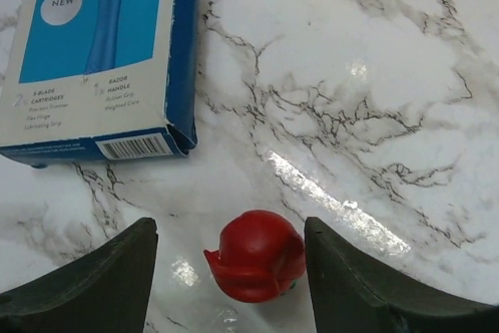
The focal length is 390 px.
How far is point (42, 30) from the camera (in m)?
0.241
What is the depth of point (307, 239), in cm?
13.8
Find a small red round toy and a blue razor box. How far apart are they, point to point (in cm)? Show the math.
Small red round toy: pixel (258, 255), depth: about 14.1 cm
Blue razor box: pixel (102, 34), depth: about 22.7 cm
Gap across the image: about 14.1 cm
Depth gap = 22.7 - 14.1 = 8.6 cm
Distance = sqrt(gap across the image^2 + depth gap^2) = sqrt(14.1^2 + 8.6^2) = 16.5 cm
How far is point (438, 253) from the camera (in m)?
0.167
